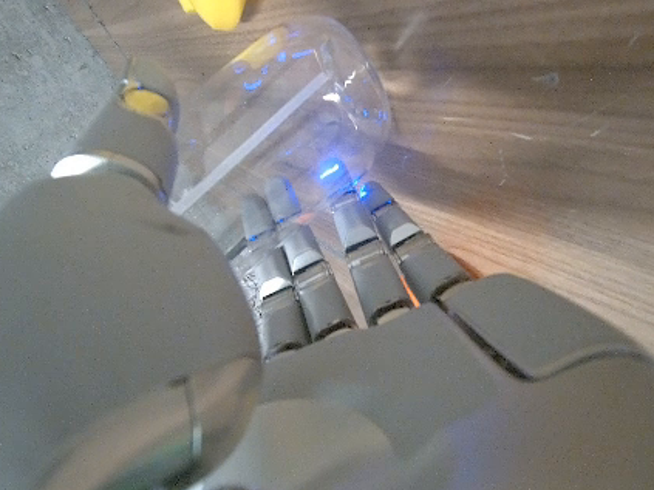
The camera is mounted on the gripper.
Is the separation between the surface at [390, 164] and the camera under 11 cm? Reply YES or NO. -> NO
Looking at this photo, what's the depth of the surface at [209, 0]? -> 18.0 cm
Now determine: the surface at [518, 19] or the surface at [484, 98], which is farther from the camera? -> the surface at [484, 98]
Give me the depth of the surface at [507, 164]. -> 14.6 cm
